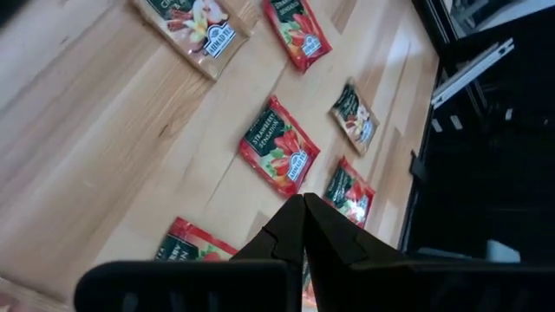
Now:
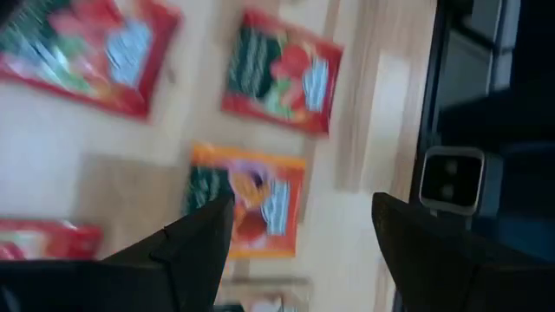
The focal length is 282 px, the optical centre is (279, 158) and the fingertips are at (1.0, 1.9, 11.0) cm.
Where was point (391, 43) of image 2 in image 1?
[392, 196]
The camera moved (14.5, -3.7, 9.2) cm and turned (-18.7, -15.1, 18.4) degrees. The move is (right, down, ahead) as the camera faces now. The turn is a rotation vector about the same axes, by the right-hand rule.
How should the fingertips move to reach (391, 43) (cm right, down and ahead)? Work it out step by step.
In image 1: (392, 196)
Lens distortion: small
Corrected for the turn = (392, 196) rotated by (18.7, 15.1, -18.4) degrees = (488, 43)
Disparity in x = 488 - 391 = 97 px
Pixels from centre = 488 - 279 = 209 px
Depth = (focal length * move right - pixels from centre * move ahead) / disparity = (282 * 14.5 - 209 * 9.2) / 97 = (4089 - 1922.8) / 97 = 2166.2 / 97 = 22.3 cm
Right of the camera = (x - centre x) * depth / focal length = (391 - 279) * 22.3 / 282 = 8.9 cm
Down from the camera = (y - centre y) * depth / focal length = (43 - 158) * 22.3 / 282 = -9.1 cm
From the fingertips = (right, down, depth) - fingertips = (8.9, -9.1, 22.3) - (1.0, 1.9, 11.0) = (7.9, -11.0, 11.3) cm
Would closing now pinch that exact spot? no
